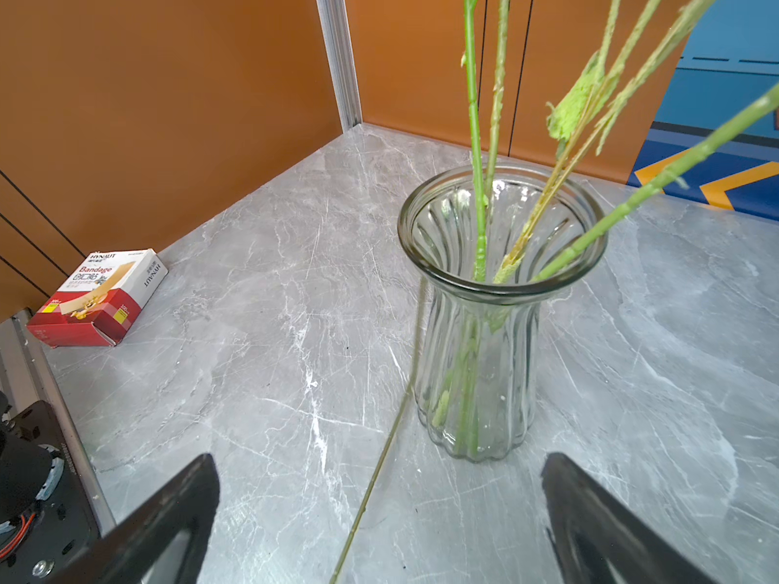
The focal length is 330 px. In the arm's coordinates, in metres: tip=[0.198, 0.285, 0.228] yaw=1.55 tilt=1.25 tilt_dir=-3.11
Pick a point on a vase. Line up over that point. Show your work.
Vase: pixel (474, 373)
Spot straight below the gripper: (420, 566)
Offset right in the picture ~ 0.048 m
Offset up in the picture ~ 0.078 m
Picture right, in the arm's axes = (cos(yaw), sin(yaw)) = (cos(1.55), sin(1.55)) = (0.021, 1.000)
Picture up, in the arm's axes = (-sin(yaw), cos(yaw)) = (-1.000, 0.021)
Move = offset right * picture right + offset up * picture up = 0.048 * (0.021, 1.000) + 0.078 * (-1.000, 0.021) = (-0.077, 0.050) m
New position = tip + move = (0.198, 0.285) + (-0.077, 0.050) = (0.121, 0.335) m
Length of the move = sqrt((-0.077)**2 + 0.050**2) = 0.092 m
Already lined up (within 0.02 m)? 0.092 >= 0.02, so no
